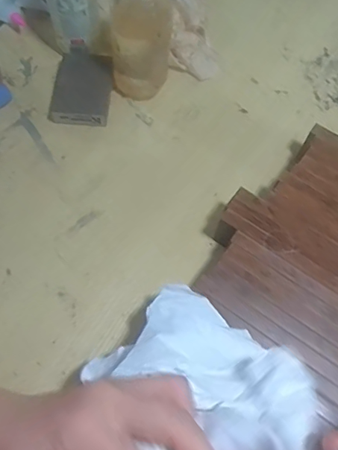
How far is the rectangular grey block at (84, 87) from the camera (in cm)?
65.9
